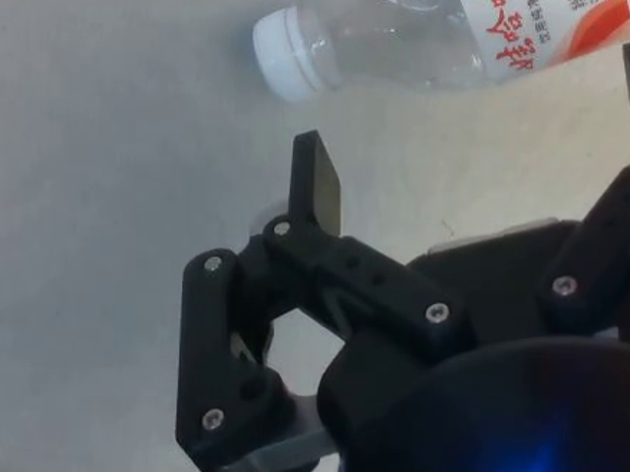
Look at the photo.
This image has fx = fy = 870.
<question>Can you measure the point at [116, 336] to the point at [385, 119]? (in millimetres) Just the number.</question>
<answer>186</answer>
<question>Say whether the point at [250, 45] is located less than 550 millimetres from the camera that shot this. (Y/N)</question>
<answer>Y</answer>
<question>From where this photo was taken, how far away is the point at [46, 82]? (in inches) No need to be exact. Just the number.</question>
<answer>14</answer>
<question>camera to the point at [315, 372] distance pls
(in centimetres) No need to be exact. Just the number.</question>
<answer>46</answer>
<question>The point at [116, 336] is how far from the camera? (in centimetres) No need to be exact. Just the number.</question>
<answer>45</answer>
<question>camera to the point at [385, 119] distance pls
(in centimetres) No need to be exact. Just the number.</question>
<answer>36</answer>
